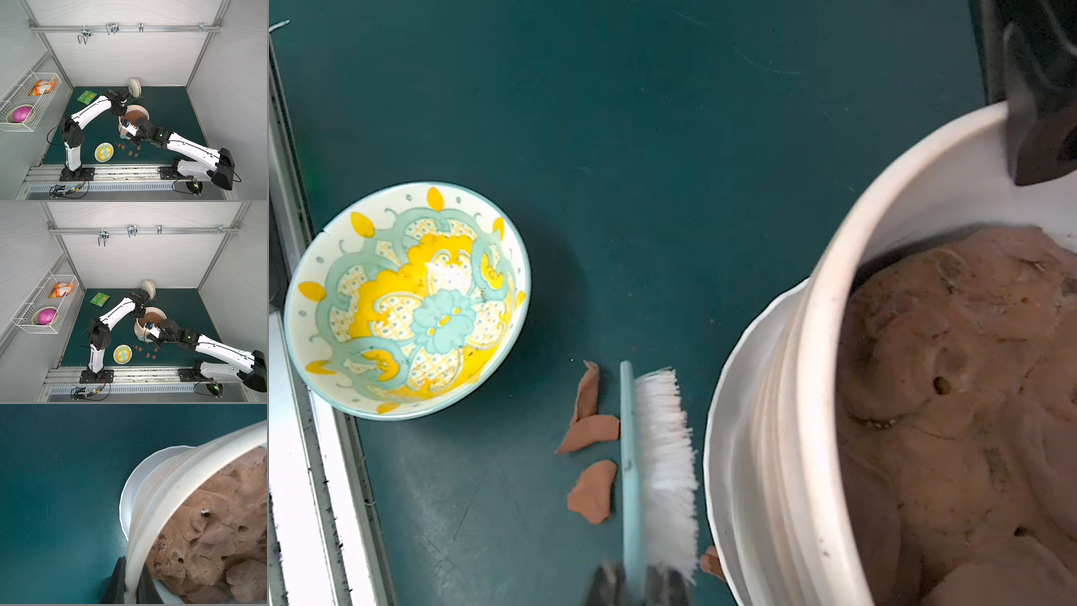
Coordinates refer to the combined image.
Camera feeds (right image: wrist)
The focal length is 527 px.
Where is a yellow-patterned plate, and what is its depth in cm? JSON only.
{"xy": [297, 323], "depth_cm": 28.4}
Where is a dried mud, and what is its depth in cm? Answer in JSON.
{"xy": [589, 489], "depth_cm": 29.0}
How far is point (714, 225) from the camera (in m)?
0.349
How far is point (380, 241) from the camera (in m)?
0.315
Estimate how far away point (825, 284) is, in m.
0.129
